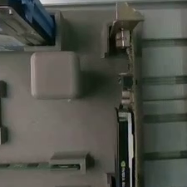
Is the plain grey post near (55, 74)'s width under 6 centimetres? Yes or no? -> Yes
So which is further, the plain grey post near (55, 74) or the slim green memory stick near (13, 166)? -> The slim green memory stick
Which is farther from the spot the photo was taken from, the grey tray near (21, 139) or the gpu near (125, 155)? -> The grey tray
